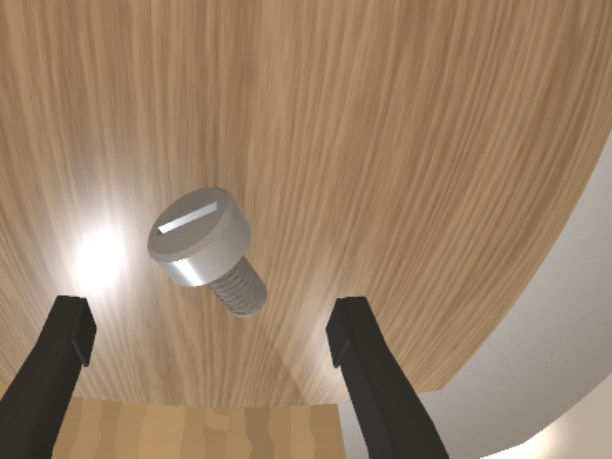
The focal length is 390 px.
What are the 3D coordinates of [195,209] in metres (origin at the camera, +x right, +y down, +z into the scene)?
(-0.040, -0.007, 0.138)

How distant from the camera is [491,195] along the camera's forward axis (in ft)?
0.606

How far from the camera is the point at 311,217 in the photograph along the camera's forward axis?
0.171 metres

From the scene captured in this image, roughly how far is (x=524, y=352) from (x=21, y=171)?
2.599 m

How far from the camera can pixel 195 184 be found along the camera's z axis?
149 millimetres

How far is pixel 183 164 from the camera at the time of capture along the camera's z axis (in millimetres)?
142

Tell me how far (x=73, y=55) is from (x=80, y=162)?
0.045 m

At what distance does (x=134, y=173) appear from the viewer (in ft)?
0.460

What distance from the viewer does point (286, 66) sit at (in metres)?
0.126

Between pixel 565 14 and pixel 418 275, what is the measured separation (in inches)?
6.04

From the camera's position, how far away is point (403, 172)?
0.165m

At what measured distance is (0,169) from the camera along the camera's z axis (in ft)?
0.406

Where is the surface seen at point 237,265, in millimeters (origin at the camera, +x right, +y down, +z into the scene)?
(-27, 14, 148)
